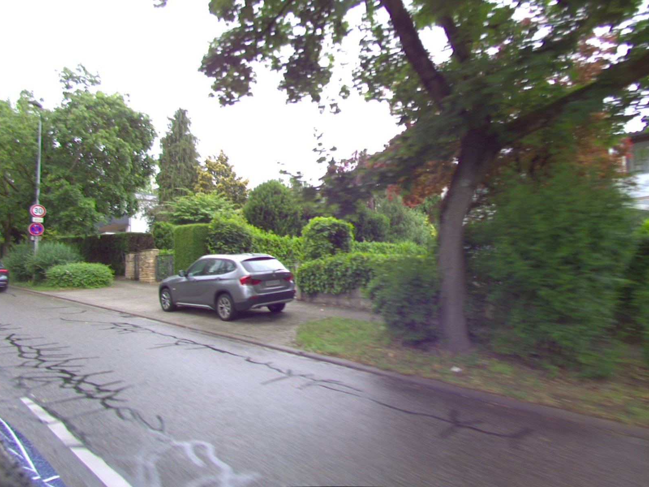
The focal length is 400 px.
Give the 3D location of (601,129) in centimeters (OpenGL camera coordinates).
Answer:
(499, 199, -709)

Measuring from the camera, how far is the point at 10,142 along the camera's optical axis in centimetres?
1964

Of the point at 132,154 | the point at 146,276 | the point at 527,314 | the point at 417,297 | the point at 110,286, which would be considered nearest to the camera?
the point at 417,297

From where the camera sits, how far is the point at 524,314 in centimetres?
821

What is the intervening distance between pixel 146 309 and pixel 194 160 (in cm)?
3502

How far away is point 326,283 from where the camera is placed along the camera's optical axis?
12.0 metres

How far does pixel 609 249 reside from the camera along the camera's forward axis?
4.49 m

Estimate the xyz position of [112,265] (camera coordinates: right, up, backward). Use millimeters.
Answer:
(-12240, -1213, -23885)

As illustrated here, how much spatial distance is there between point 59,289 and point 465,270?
58.5 feet

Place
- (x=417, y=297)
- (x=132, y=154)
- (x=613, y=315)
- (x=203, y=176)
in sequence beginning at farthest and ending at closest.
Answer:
(x=203, y=176) > (x=132, y=154) > (x=417, y=297) > (x=613, y=315)

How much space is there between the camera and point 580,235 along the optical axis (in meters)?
4.50

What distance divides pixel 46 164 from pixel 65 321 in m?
16.7

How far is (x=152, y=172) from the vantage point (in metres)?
24.5

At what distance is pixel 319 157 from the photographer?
6.86 meters

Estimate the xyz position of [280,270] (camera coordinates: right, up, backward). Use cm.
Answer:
(-106, -63, -984)

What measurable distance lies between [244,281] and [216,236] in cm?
789

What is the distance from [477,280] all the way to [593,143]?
5.04m

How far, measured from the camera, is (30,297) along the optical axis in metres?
15.2

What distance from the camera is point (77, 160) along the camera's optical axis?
23.3 metres

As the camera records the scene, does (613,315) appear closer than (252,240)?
Yes

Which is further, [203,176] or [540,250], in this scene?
[203,176]

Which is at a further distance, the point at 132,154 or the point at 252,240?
the point at 132,154

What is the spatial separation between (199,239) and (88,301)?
443 cm
